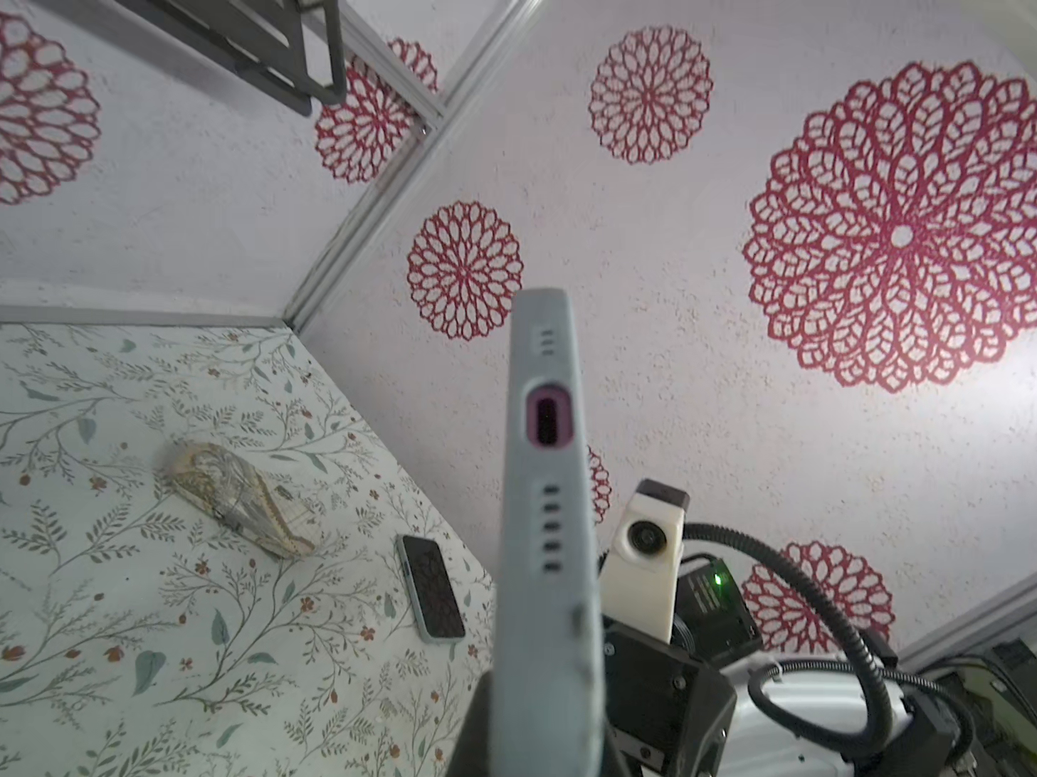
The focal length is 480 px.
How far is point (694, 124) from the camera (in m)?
0.666
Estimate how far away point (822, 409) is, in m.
0.683
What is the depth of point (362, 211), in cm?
78.4
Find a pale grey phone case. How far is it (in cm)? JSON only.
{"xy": [547, 632], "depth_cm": 6.3}
